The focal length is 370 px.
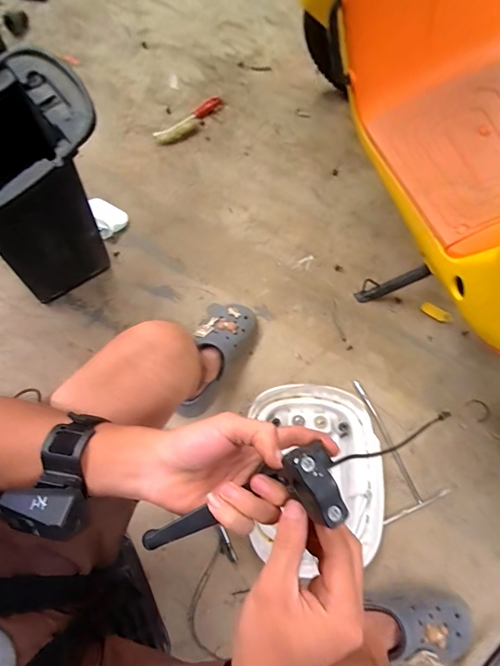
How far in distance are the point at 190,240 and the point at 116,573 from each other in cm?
72.4

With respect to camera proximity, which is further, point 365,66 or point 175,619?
point 365,66

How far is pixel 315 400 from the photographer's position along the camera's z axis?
2.524 ft

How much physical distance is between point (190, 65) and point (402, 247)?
74.9 centimetres

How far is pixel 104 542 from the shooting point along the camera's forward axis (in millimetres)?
386

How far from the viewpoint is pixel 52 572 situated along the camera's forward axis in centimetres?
35.0

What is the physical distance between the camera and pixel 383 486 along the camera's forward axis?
2.254 feet

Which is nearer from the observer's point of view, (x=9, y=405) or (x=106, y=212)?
(x=9, y=405)

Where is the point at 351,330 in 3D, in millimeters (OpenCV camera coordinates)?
(229, 5, 872)

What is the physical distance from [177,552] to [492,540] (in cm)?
60.7

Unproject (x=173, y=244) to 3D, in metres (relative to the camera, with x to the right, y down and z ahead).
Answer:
(-0.187, -0.203, 0.922)

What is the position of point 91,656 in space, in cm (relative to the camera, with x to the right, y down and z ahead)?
(-16.6, 33.9, 33.2)

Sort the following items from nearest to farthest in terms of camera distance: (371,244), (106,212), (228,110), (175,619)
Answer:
(175,619) < (106,212) < (371,244) < (228,110)

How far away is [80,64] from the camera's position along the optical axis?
1.052 m

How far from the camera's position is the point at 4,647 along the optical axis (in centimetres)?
28.4

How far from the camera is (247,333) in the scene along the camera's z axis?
31.76 inches

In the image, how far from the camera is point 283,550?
231 millimetres

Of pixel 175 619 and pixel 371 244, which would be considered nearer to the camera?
pixel 175 619

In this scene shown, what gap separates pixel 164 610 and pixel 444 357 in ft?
2.583

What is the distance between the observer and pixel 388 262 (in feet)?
3.164

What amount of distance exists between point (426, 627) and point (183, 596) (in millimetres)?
413

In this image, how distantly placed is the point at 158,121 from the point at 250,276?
1.701 feet

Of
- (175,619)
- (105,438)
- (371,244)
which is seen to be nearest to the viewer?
(105,438)
